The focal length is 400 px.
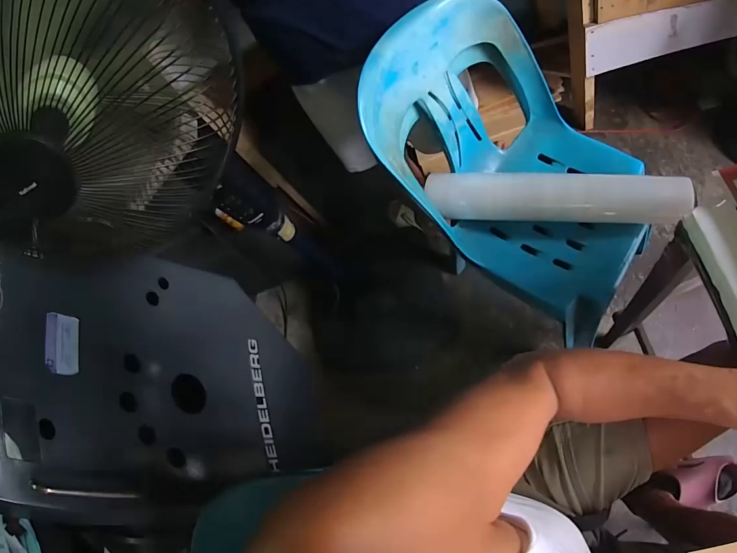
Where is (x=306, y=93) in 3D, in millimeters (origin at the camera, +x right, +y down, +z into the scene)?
(-132, -345, 720)

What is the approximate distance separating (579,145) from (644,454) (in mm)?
633

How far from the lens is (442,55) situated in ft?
1.943

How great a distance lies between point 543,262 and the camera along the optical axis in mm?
699

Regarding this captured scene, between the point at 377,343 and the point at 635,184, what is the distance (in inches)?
34.09

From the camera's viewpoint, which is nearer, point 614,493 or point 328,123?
point 614,493

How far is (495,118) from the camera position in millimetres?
1271

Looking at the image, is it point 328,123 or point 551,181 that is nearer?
point 551,181

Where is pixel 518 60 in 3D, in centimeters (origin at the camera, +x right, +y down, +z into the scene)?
(27.3, -40.9, 64.4)

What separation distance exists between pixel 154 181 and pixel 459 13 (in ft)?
1.784

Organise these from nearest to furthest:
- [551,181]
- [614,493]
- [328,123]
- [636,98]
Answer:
[614,493] < [551,181] < [328,123] < [636,98]

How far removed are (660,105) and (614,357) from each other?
1.264 meters

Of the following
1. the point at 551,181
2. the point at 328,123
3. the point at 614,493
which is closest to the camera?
the point at 614,493

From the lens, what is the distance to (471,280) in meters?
1.165

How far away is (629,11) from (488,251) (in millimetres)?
783

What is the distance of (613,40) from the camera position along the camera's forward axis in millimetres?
809

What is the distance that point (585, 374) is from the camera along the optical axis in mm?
300

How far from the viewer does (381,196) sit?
1296mm

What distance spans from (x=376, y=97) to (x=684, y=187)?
541 mm

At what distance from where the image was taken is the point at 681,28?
2.432 feet

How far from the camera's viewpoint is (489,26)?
59.1 cm

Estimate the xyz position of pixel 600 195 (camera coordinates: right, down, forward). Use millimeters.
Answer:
(384, -129, 581)
